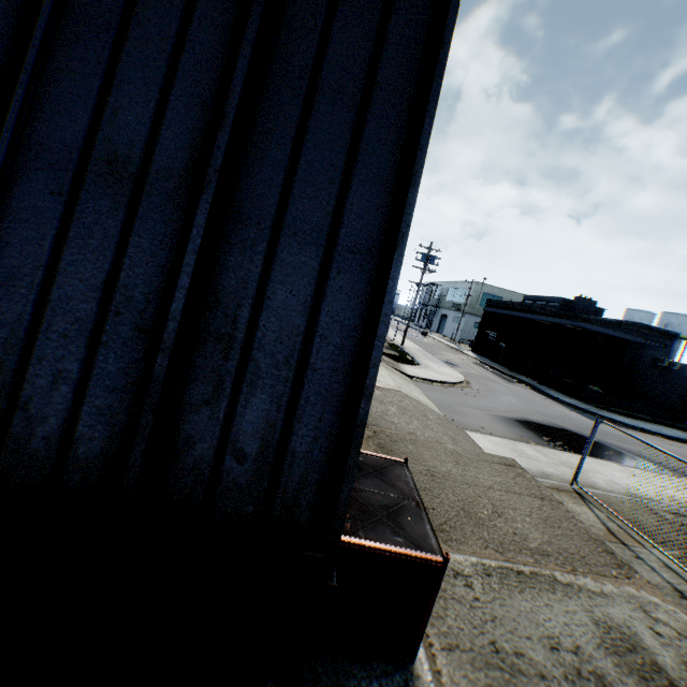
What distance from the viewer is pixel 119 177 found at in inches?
96.3

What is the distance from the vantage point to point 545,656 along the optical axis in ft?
12.8

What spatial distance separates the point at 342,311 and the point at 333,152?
1.23 metres

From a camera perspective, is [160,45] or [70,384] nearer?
[70,384]

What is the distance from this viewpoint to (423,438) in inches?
373

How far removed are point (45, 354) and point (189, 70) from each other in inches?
90.0

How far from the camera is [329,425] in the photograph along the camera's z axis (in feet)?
8.40

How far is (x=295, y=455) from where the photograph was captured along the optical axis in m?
2.52

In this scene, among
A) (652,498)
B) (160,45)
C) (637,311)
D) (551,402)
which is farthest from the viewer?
(637,311)

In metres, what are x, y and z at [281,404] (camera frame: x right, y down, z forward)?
(-0.45, 0.45, 2.52)

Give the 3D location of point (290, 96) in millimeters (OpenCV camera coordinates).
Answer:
(-407, -1894, 2629)

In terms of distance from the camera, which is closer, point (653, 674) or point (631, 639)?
point (653, 674)

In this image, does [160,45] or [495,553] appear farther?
[495,553]

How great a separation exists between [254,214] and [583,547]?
7.76m

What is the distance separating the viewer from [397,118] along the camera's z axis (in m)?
2.73

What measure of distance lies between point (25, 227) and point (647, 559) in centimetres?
1135

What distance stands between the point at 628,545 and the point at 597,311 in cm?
3623

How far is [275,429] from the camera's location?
8.23 feet

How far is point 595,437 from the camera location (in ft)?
57.5

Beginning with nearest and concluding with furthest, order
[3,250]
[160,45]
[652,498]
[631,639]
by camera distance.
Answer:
[3,250] → [160,45] → [631,639] → [652,498]

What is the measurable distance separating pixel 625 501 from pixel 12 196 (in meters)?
14.2

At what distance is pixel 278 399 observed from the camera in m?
2.52

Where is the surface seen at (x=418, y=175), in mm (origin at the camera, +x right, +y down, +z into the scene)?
(566, -1274, 2605)
